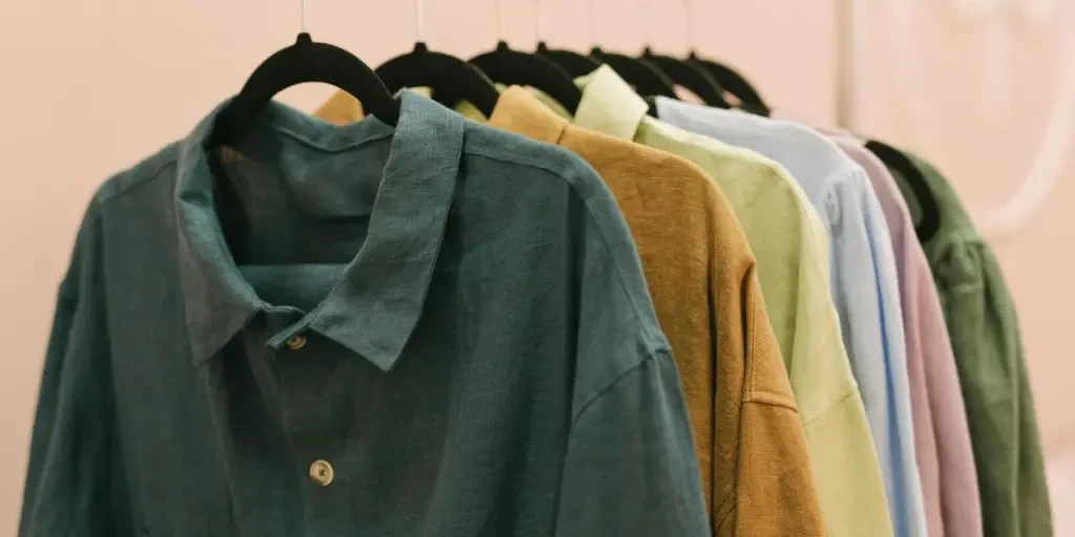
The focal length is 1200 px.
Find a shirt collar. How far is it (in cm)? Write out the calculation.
Location: (384, 251)
Opposite edges: (184, 296), (455, 181)
Size in pixels = √((455 − 184)² + (296 − 181)²) = 294 px
Physical size ≈ 19.0 cm
Distance from the camera = focal length × physical size ÷ size in pixels = 1200 × 19.0 ÷ 294 = 77.6 cm
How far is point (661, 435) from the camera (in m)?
0.715
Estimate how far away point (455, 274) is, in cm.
78.8
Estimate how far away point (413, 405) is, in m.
0.799
